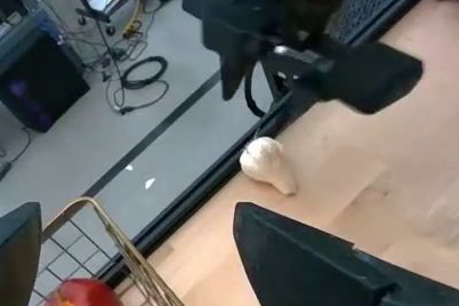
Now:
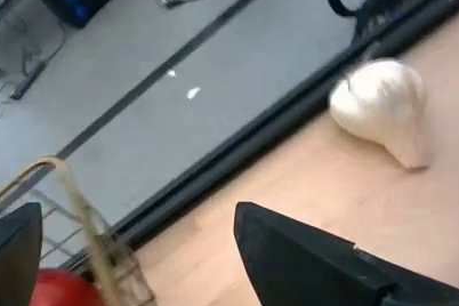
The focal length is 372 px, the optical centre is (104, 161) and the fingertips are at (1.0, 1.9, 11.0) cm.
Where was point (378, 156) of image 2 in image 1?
[270, 190]
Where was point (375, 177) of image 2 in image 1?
[270, 202]
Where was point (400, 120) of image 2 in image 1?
[275, 167]
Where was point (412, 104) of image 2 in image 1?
[279, 158]
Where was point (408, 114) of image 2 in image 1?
[278, 164]
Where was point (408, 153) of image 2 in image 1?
[283, 186]
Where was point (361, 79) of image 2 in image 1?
[252, 147]
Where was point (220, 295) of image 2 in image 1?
[194, 287]
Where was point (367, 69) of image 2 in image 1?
[254, 142]
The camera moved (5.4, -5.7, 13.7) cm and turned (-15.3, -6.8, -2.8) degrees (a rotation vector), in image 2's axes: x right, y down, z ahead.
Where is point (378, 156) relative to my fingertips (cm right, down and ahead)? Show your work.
Match in image 1: (270, 190)
Lens distortion: small
Without the rotation = (270, 190) rotated by (15.3, 6.8, 2.8) degrees = (330, 98)
Disparity in y = 98 - 156 = -58 px
Pixels from centre = 98 - 161 = -63 px
Depth = (focal length * move down - pixels from centre * move ahead) / disparity = (372 * (-5.7) - (-63) * 13.7) / (-58) = (-2120.4 - (-863.1)) / (-58) = -1257.3 / (-58) = 21.7 cm
Right of the camera: about 16.2 cm
Down from the camera: about -0.3 cm
From the fingertips = (right, down, depth) - fingertips = (16.2, -0.3, 21.7) - (1.0, 1.9, 11.0) = (15.2, -2.2, 10.7) cm
Between the fingers? no
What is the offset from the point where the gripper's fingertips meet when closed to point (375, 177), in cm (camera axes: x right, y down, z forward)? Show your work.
Match in image 1: (270, 202)
Lens distortion: small
Without the rotation = (270, 202) rotated by (15.3, 6.8, 2.8) degrees = (327, 111)
Disparity in y = 111 - 177 = -66 px
Pixels from centre = 111 - 161 = -50 px
Depth = (focal length * move down - pixels from centre * move ahead) / disparity = (372 * (-5.7) - (-50) * 13.7) / (-66) = (-2120.4 - (-685)) / (-66) = -1435.4 / (-66) = 21.7 cm
Right of the camera: about 16.0 cm
Down from the camera: about 1.0 cm
From the fingertips = (right, down, depth) - fingertips = (16.0, 1.0, 21.7) - (1.0, 1.9, 11.0) = (15.0, -0.9, 10.7) cm
Between the fingers? no
